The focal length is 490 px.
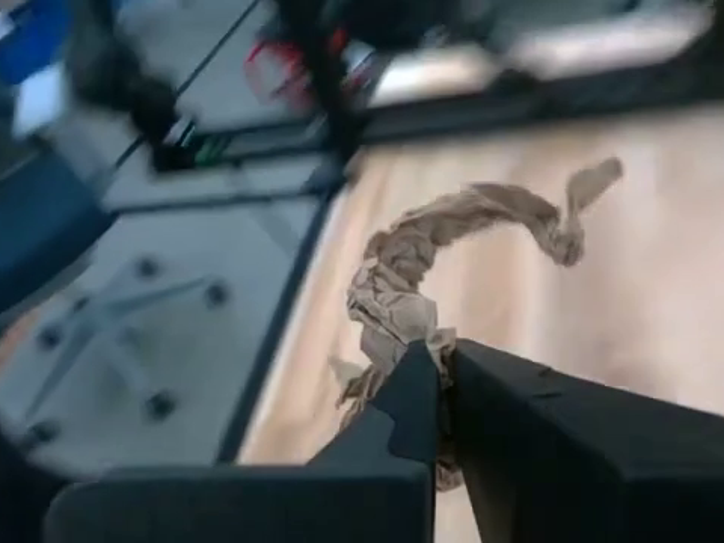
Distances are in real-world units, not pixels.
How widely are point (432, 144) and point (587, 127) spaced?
0.150 meters

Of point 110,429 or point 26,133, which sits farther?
point 110,429

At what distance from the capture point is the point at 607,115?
44.2cm

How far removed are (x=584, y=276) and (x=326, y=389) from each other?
20.2 cm

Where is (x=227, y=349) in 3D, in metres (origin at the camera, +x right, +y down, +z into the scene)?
(-0.371, 0.215, 1.371)

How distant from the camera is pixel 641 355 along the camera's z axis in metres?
0.292

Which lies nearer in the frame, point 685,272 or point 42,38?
point 685,272

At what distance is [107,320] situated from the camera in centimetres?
151.4

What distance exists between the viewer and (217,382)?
1.303m

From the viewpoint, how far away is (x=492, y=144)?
0.473 m

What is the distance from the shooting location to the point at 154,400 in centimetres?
130.9

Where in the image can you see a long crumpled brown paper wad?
(394, 276)

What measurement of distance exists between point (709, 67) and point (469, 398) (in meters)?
0.479

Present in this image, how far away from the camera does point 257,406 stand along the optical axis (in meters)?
0.361

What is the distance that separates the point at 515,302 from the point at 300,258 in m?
0.200

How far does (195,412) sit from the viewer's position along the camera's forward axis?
1.262 m

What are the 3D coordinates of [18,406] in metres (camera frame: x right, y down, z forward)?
(-1.003, 0.396, 1.474)

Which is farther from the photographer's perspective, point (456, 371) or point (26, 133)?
point (26, 133)
